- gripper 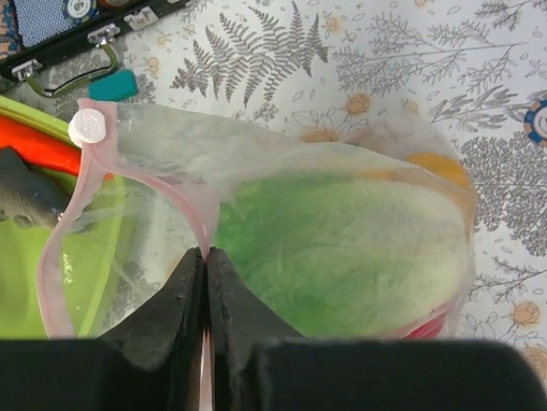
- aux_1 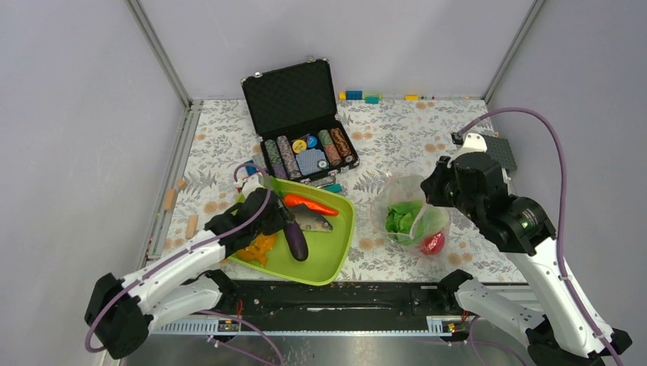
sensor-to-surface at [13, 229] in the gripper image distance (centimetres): 47.6
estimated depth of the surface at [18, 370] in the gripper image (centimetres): 3.1
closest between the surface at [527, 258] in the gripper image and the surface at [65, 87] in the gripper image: surface at [527, 258] in the gripper image
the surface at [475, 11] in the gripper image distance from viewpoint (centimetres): 42.8
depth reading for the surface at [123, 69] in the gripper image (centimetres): 47.6
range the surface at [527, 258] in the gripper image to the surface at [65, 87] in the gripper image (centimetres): 46.8
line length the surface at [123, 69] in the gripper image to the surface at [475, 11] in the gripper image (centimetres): 33.8
